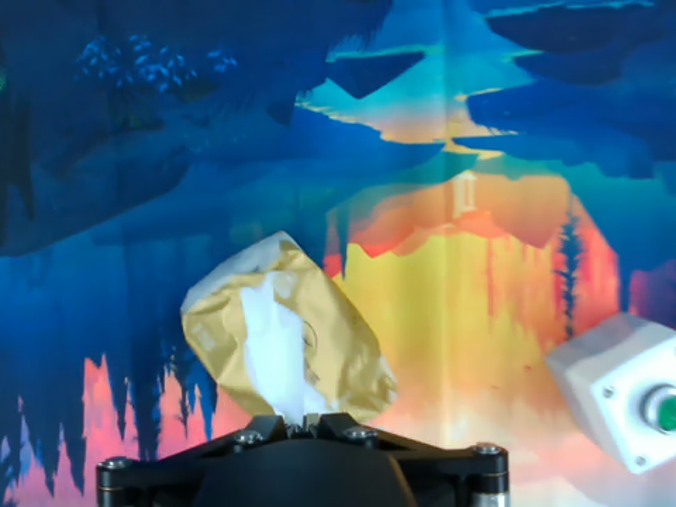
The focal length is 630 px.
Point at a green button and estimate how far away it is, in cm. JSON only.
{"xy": [675, 409], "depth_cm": 39.0}
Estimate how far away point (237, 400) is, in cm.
42.0
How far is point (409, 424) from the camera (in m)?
0.467
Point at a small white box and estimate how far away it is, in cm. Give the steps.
Pixel: (628, 368)
Opposite edges: (604, 321), (672, 457)
Size in the image = √((672 − 604)² + (457 − 321)²) = 152 px
True size ≈ 9.7 cm
Distance = focal length × true size / size in the image = 630 × 9.7 / 152 = 40.2 cm
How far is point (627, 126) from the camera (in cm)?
44.5
